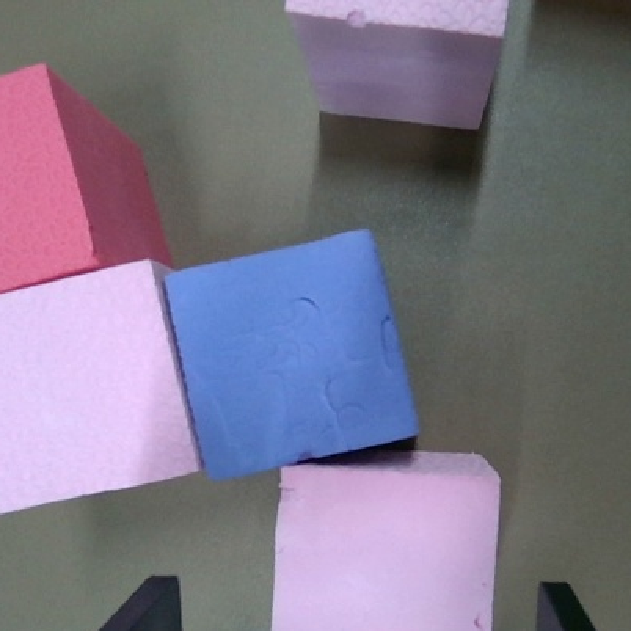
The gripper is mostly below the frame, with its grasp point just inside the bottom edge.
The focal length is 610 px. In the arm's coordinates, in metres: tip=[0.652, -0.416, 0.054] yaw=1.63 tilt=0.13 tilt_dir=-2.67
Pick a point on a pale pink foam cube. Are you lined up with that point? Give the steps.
Pale pink foam cube: pixel (386, 578)
Where the gripper would land: (361, 612)
Gap right in the picture ~ 0.008 m
Gap up in the picture ~ 0.009 m
Picture right, in the arm's axes = (cos(yaw), sin(yaw)) = (cos(1.63), sin(1.63)) = (-0.059, 0.998)
Picture up, in the arm's axes = (-sin(yaw), cos(yaw)) = (-0.998, -0.059)
Move = gap right * picture right + gap up * picture up = 0.008 * (-0.059, 0.998) + 0.009 * (-0.998, -0.059) = (-0.009, 0.007) m
Goal = tip + move = (0.652, -0.416) + (-0.009, 0.007) = (0.643, -0.409) m
Distance to move = sqrt((-0.009)**2 + 0.007**2) = 0.011 m
Lined up (within 0.02 m)? 0.011 < 0.02, so yes
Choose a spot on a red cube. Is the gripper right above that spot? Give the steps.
Red cube: pixel (10, 189)
Where the gripper would land: (361, 612)
Gap right in the picture ~ -0.097 m
Gap up in the picture ~ 0.119 m
Picture right, in the arm's axes = (cos(yaw), sin(yaw)) = (cos(1.63), sin(1.63)) = (-0.059, 0.998)
Picture up, in the arm's axes = (-sin(yaw), cos(yaw)) = (-0.998, -0.059)
Move = gap right * picture right + gap up * picture up = -0.097 * (-0.059, 0.998) + 0.119 * (-0.998, -0.059) = (-0.113, -0.104) m
Goal = tip + move = (0.652, -0.416) + (-0.113, -0.104) = (0.539, -0.520) m
Distance to move = sqrt((-0.113)**2 + (-0.104)**2) = 0.154 m
Lined up (within 0.02 m)? 0.154 >= 0.02, so no
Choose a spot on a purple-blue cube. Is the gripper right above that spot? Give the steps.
Purple-blue cube: pixel (292, 375)
Where the gripper would land: (361, 612)
Gap right in the picture ~ -0.017 m
Gap up in the picture ~ 0.064 m
Picture right, in the arm's axes = (cos(yaw), sin(yaw)) = (cos(1.63), sin(1.63)) = (-0.059, 0.998)
Picture up, in the arm's axes = (-sin(yaw), cos(yaw)) = (-0.998, -0.059)
Move = gap right * picture right + gap up * picture up = -0.017 * (-0.059, 0.998) + 0.064 * (-0.998, -0.059) = (-0.063, -0.021) m
Goal = tip + move = (0.652, -0.416) + (-0.063, -0.021) = (0.589, -0.437) m
Distance to move = sqrt((-0.063)**2 + (-0.021)**2) = 0.066 m
Lined up (within 0.02 m)? 0.066 >= 0.02, so no
